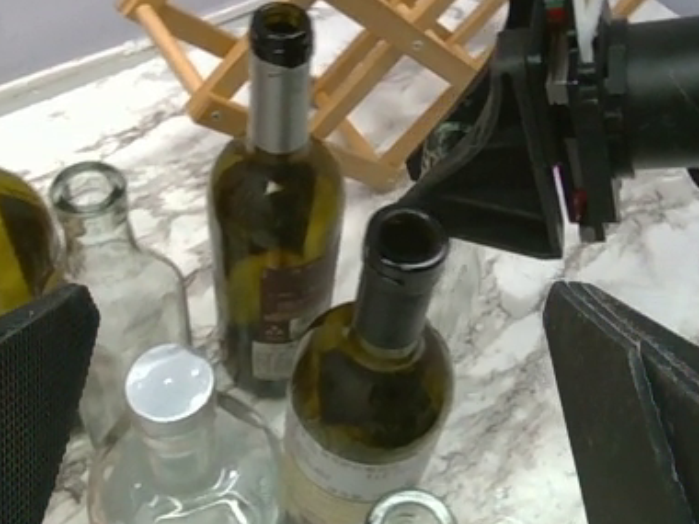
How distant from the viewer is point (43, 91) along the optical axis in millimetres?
701

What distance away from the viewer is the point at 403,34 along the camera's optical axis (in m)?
0.520

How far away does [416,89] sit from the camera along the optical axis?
741mm

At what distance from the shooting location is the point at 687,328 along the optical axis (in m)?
0.611

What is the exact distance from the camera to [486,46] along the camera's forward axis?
30.88 inches

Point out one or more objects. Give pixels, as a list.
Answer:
- clear capped bottle (175, 504)

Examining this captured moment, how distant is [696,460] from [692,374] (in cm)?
1.2

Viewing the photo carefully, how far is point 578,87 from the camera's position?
26.2 centimetres

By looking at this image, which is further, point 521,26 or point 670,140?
point 521,26

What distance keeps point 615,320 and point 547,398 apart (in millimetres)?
463

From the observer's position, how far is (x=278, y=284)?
1.418ft

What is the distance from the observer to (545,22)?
0.905 ft

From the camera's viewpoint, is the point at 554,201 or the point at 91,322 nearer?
the point at 91,322

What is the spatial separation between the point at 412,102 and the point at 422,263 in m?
0.487

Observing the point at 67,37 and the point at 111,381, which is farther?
the point at 67,37

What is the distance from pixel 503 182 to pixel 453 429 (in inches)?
10.63

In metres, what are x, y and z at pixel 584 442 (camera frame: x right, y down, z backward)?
(0.038, 0.029, -0.132)

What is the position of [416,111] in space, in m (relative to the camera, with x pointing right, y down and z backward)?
(0.062, -0.139, -0.723)
